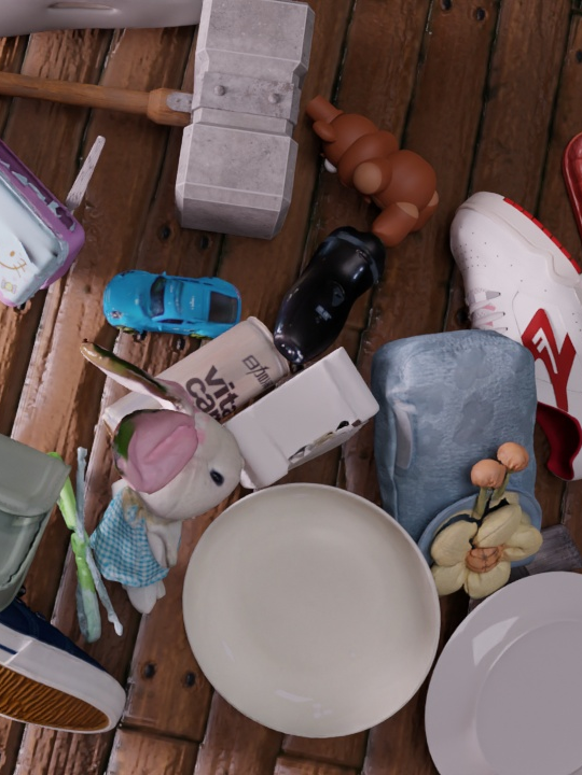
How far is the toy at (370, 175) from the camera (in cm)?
77.8
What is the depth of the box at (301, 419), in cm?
71.6
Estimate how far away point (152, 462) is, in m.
0.61
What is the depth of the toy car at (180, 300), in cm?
75.1
